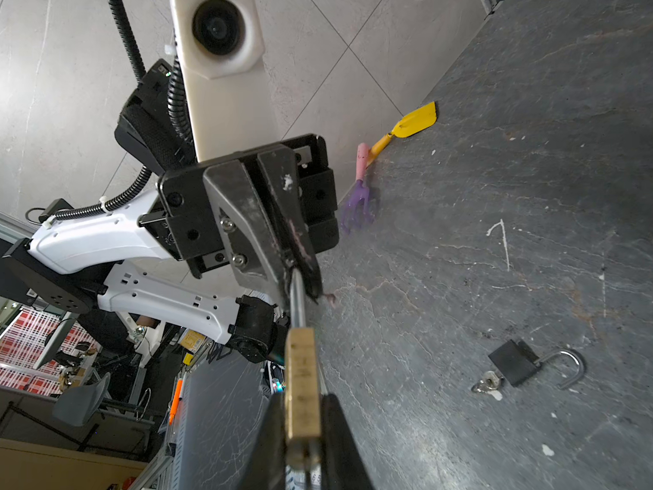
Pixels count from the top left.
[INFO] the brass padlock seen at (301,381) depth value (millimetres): 74
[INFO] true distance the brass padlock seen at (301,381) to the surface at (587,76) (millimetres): 522
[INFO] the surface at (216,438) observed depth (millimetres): 600
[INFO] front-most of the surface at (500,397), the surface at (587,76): surface at (500,397)
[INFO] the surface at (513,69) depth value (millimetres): 494
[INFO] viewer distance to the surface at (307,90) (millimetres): 645
